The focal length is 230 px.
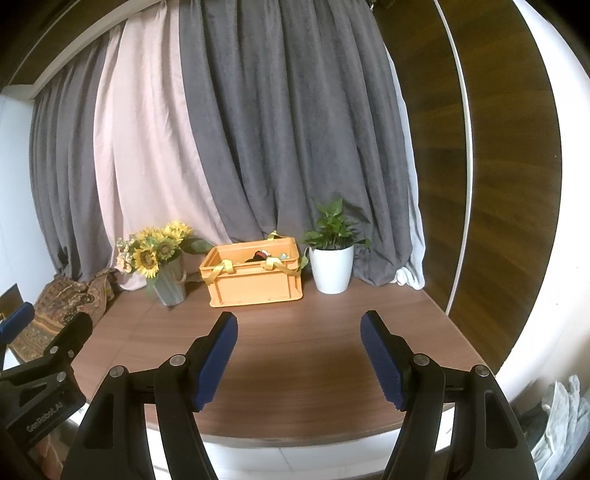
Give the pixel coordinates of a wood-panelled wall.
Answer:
(497, 184)

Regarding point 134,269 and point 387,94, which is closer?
point 387,94

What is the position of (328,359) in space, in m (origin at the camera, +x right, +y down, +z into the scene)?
(0.066, 0.230, 0.458)

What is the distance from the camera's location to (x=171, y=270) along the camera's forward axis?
25.01 inches

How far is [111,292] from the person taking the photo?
0.71 m

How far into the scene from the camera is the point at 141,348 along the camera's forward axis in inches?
19.13

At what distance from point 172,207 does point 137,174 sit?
0.621 feet

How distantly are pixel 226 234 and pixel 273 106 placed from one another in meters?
0.50

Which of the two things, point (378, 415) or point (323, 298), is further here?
point (323, 298)

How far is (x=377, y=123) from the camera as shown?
0.53 m

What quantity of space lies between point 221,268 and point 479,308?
668 mm

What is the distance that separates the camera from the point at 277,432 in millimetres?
301

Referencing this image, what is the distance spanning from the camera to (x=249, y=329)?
22.38 inches

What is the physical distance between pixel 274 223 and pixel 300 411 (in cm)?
59.7

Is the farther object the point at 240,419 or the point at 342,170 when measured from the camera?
the point at 342,170

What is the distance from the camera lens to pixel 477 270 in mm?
398

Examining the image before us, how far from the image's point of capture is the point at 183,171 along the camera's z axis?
0.66m

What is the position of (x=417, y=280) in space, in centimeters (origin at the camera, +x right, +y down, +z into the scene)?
(38.7, 8.4, 66.1)
